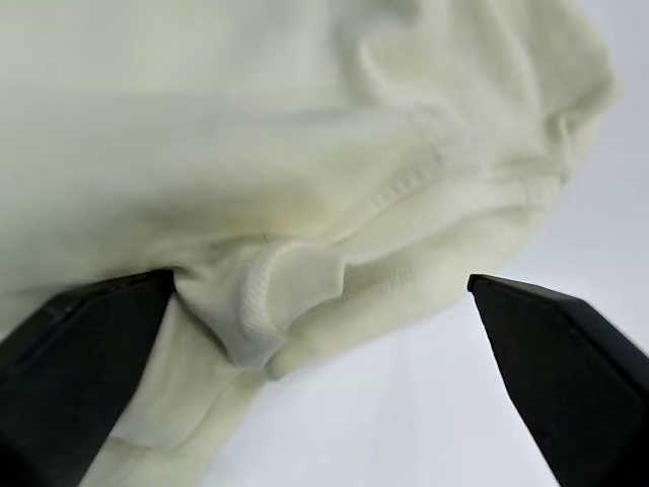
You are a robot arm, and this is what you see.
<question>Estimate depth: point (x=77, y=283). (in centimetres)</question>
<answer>around 7.5cm</answer>
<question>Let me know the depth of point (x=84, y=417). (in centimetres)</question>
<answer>around 6.2cm</answer>
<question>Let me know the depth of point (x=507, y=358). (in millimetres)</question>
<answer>around 81mm</answer>
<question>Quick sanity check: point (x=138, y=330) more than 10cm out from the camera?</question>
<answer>no</answer>
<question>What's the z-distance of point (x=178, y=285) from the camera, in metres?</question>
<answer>around 0.084m</answer>
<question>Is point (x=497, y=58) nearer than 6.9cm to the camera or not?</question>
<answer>no</answer>
